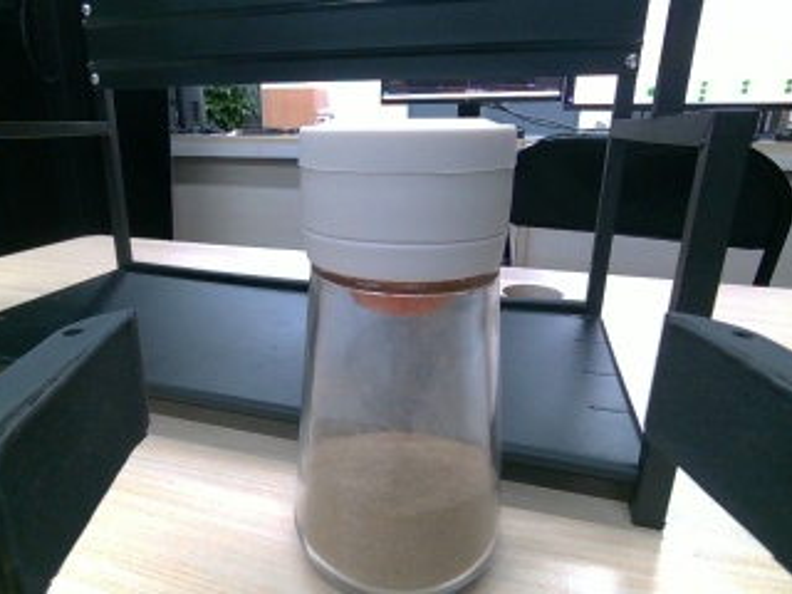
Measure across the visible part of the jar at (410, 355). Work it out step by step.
Physical size: about 5.6 cm
Endpoints: (305, 354), (498, 357)
Apparent size = sqrt((498 - 305)^2 + (357 - 354)^2) = 193 px
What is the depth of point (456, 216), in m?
0.126
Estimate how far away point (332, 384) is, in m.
0.152
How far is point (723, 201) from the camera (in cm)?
15.9
